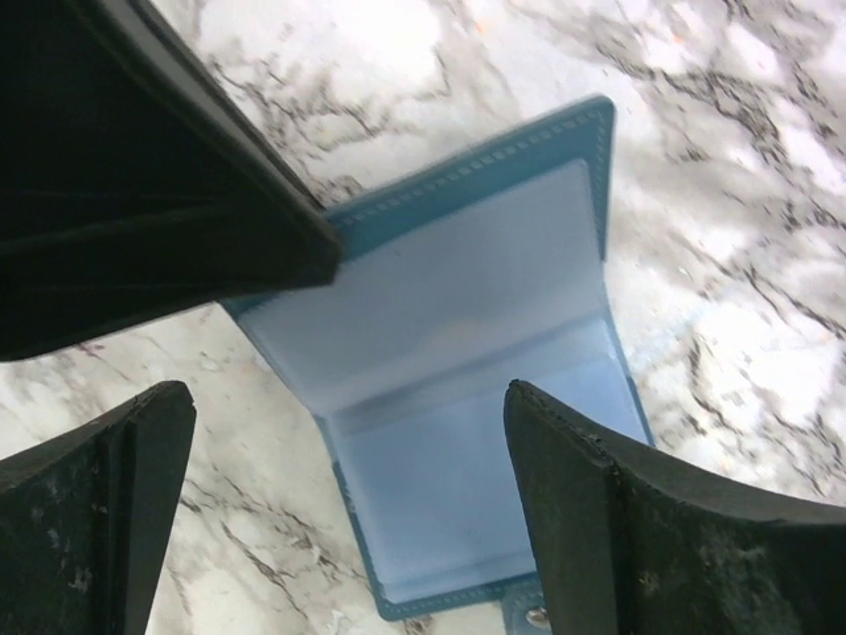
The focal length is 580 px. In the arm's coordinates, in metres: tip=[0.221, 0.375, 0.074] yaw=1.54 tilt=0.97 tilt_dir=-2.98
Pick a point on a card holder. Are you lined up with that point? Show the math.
Card holder: at (461, 307)
Going straight down, the gripper lands at: (373, 389)
Offset right in the picture: about 0.028 m
Offset up in the picture: about 0.023 m
Picture right, in the arm's axes = (cos(yaw), sin(yaw)) = (cos(1.54), sin(1.54)) = (0.031, 1.000)
Picture up, in the arm's axes = (-sin(yaw), cos(yaw)) = (-1.000, 0.031)
Move = offset right * picture right + offset up * picture up = 0.028 * (0.031, 1.000) + 0.023 * (-1.000, 0.031) = (-0.022, 0.029) m
Target = tip + move = (0.221, 0.375) + (-0.022, 0.029) = (0.199, 0.404) m
Distance to move = sqrt((-0.022)^2 + 0.029^2) = 0.036 m
Lined up (within 0.02 m)? 0.036 >= 0.02, so no
